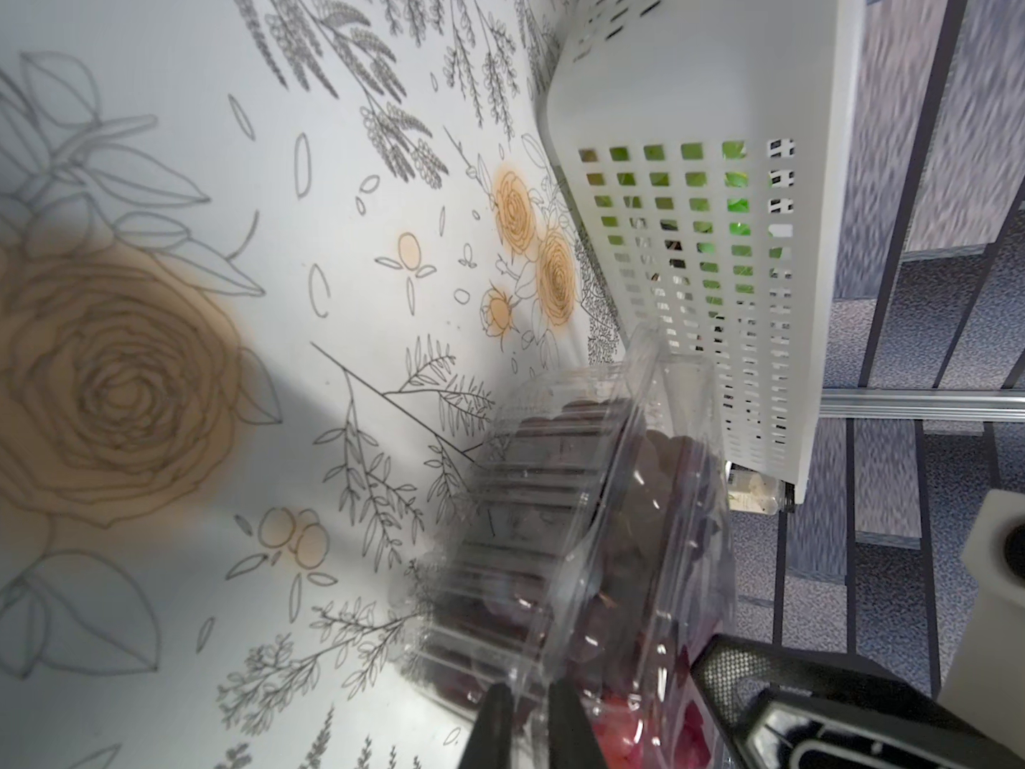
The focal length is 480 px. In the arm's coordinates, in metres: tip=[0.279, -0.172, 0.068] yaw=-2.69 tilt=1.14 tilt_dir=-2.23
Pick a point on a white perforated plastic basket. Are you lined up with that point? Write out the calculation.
White perforated plastic basket: pixel (700, 105)
Spot straight below the gripper: (336, 644)
Error right in the image: about 0.082 m
Error up in the image: about 0.141 m
Image right, in the arm's axes = (cos(yaw), sin(yaw)) = (cos(-2.69), sin(-2.69)) = (-0.900, -0.436)
Image up, in the arm's axes = (-sin(yaw), cos(yaw)) = (0.436, -0.900)
Move = error right * image right + error up * image up = 0.082 * (-0.900, -0.436) + 0.141 * (0.436, -0.900) = (-0.012, -0.163) m
Goal = tip + move = (0.279, -0.172) + (-0.012, -0.163) = (0.267, -0.335) m
Distance to move = sqrt((-0.012)^2 + (-0.163)^2) = 0.163 m
Lined up (within 0.02 m)? 0.163 >= 0.02, so no
